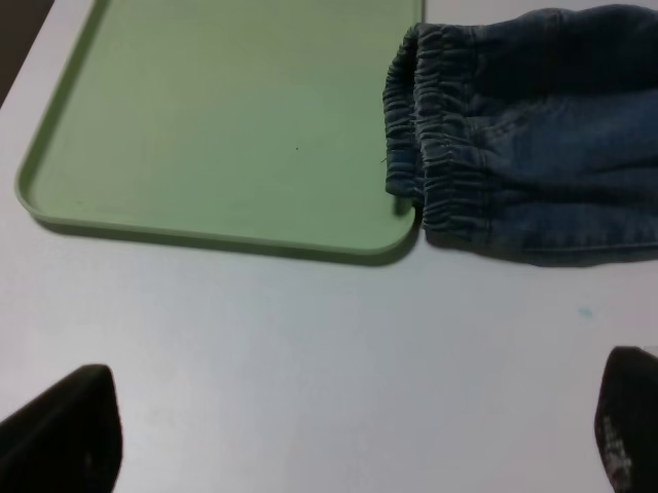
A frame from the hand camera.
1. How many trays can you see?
Just one.
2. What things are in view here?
I can see a green tray, a folded piece of dark blue denim clothing, a white table and two black gripper fingers.
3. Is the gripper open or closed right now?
The gripper is open, with its two fingers wide apart.
4. i need the depth for the gathered waistband at x=427, y=154
39.4 centimetres.
5. How long would a straight line from the spot at pixel x=291, y=270 to the gathered waistband at x=427, y=154 be?
11.3 centimetres.
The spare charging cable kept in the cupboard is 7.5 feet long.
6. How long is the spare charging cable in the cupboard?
The spare charging cable is 7.5 feet long.
7. Could you check which is nearer to the camera, the spot at pixel x=291, y=270 or the spot at pixel x=25, y=47?
The spot at pixel x=291, y=270.
